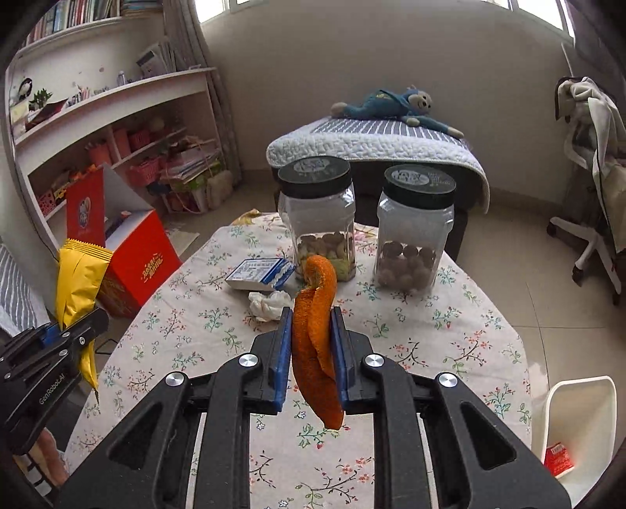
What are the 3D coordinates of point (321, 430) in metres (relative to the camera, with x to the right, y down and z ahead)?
(0.008, 0.179, 0.202)

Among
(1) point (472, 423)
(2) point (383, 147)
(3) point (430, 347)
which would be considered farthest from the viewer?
(2) point (383, 147)

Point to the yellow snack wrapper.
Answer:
[76,282]

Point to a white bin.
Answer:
(574,423)

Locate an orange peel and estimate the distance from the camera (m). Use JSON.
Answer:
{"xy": [313, 333], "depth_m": 0.102}

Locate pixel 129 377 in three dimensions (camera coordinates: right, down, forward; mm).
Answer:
(-272, 180, 245)

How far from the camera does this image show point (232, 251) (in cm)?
44.0

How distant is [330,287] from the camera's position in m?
0.108

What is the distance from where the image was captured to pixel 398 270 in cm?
31.1

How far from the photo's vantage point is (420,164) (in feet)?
1.524

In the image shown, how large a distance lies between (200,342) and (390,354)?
0.823 ft

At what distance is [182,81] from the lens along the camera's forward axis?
29.72 inches

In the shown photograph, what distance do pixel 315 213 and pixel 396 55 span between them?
0.977 metres

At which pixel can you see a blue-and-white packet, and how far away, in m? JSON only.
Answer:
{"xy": [258, 274], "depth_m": 0.334}

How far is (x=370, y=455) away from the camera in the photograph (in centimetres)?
17.3

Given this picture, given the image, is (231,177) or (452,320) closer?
(452,320)

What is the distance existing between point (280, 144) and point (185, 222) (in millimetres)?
774

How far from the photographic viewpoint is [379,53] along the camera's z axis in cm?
73.4

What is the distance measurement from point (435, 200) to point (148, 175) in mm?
1264

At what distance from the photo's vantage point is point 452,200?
0.787ft

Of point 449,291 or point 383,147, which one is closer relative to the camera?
point 449,291

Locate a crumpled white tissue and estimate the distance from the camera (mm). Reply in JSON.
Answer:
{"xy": [270, 305], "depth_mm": 295}
